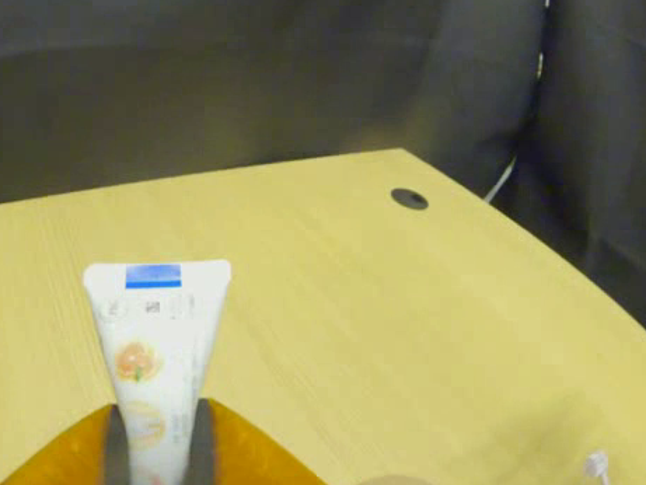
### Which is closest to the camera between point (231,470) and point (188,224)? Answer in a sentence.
It looks like point (231,470) is nearer.

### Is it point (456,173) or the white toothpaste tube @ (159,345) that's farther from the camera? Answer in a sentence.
Point (456,173) lies farther out.

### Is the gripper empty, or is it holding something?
It is holding something.

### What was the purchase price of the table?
The photo cannot show that.

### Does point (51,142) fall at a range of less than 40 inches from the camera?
Yes

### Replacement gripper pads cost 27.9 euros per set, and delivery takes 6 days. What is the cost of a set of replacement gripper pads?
27.9 euros

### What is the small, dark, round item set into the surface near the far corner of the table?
It appears to be a cable grommet in the tabletop.

